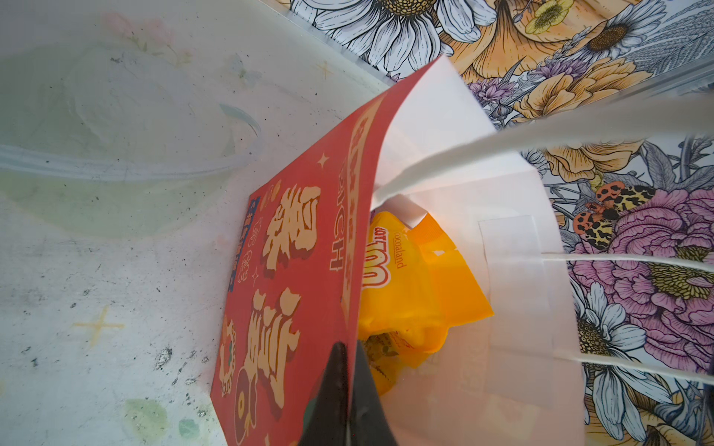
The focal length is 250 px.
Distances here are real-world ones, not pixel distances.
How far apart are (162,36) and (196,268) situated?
25.6cm

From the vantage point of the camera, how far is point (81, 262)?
0.222 meters

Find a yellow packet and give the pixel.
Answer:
[409, 293]

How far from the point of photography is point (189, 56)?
308mm

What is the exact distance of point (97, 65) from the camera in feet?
0.833

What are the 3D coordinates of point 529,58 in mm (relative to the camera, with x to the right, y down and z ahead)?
(372, -298, 510)

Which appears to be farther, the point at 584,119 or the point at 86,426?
the point at 86,426

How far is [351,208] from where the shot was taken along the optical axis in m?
0.101

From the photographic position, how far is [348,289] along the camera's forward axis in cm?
9.1

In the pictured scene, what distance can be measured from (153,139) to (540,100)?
2.621 feet

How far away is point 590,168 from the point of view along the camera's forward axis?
2.069 feet

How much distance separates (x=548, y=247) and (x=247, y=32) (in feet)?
1.449

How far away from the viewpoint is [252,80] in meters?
0.351

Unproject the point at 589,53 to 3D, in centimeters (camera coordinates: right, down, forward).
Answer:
(48.1, -30.0, 49.7)

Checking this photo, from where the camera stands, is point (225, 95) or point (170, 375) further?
point (225, 95)

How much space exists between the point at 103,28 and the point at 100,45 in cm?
2.0

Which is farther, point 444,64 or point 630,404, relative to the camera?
point 630,404

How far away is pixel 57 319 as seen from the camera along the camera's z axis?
0.682ft
